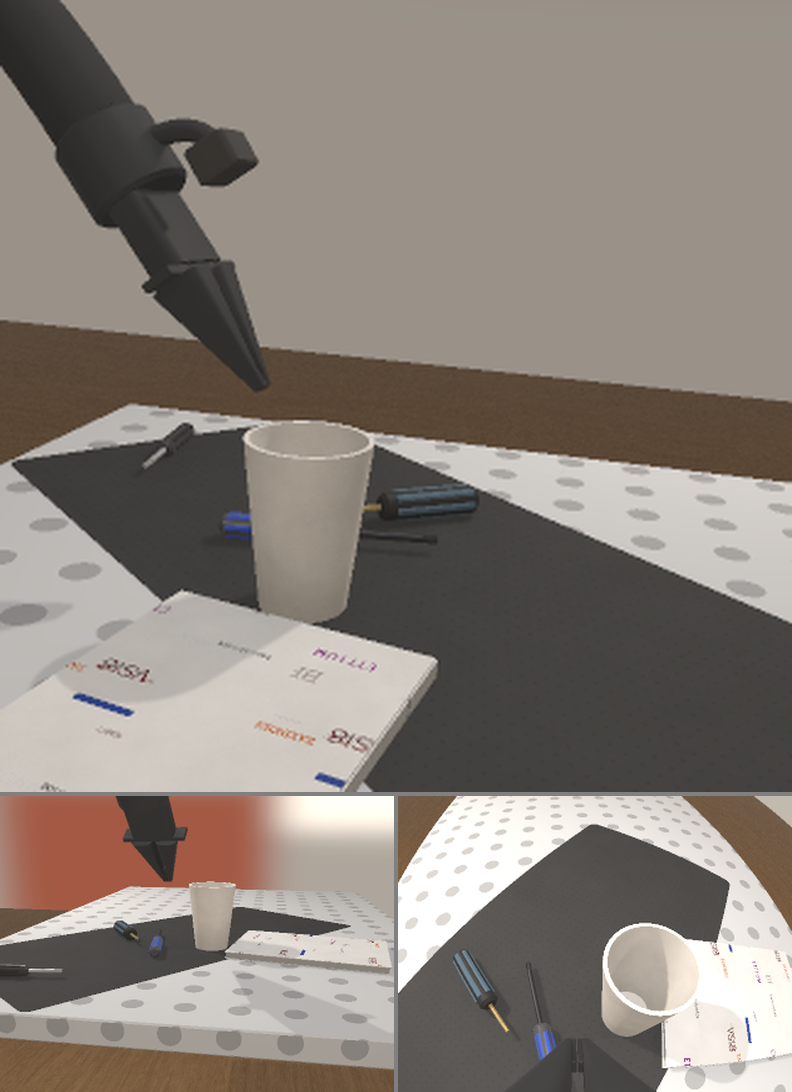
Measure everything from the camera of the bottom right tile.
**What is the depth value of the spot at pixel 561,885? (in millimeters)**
348

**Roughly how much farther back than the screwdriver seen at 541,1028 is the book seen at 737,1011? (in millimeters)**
33

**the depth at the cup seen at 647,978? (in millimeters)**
230

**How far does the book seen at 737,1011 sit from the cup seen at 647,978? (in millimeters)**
127

